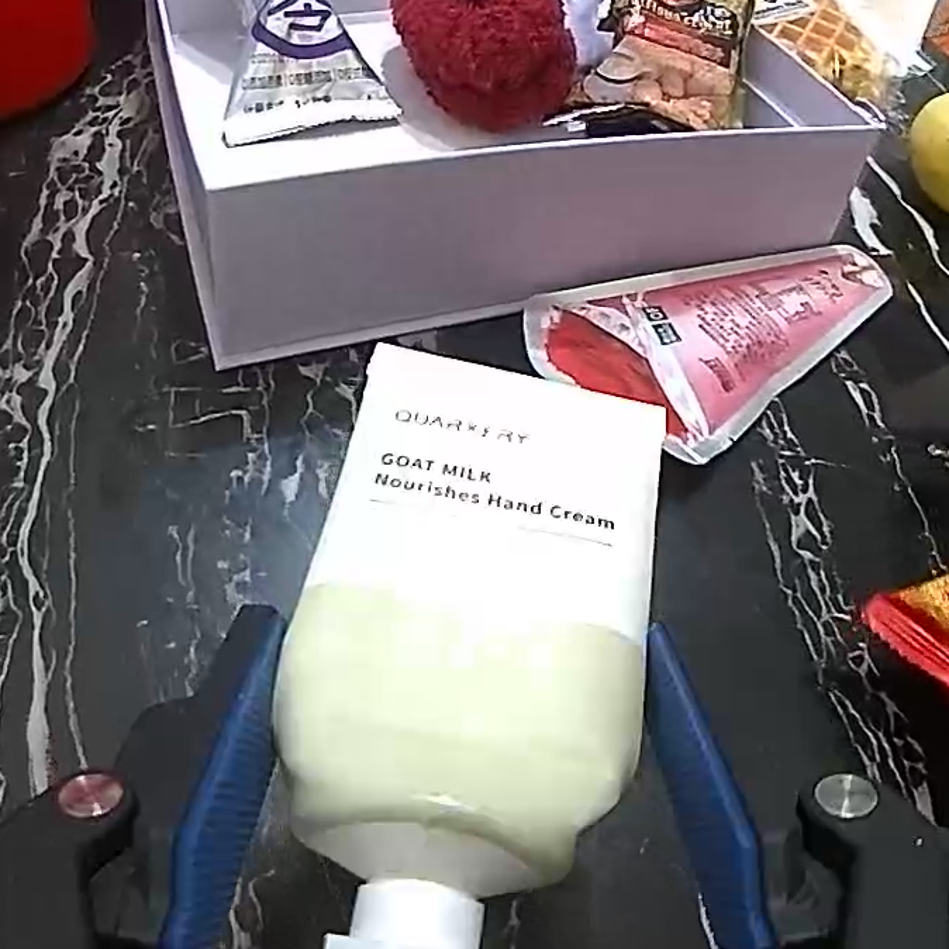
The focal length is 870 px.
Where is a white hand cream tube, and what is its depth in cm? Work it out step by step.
Location: (480, 621)
Endpoints: (284, 646), (640, 717)
Size in pixels = sqrt((640 - 284)**2 + (717 - 646)**2) = 363 px
Actual size ~ 4.8 cm
Distance = focal length * actual size / size in pixels = 870 * 4.8 / 363 = 11.5 cm
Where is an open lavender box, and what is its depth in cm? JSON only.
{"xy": [506, 213], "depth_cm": 23.1}
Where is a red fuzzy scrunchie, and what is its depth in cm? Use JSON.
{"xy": [485, 30], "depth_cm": 28.8}
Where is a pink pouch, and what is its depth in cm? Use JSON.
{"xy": [710, 340], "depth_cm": 24.7}
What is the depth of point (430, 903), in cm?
8.8
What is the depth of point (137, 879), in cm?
6.9
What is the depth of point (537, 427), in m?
0.14
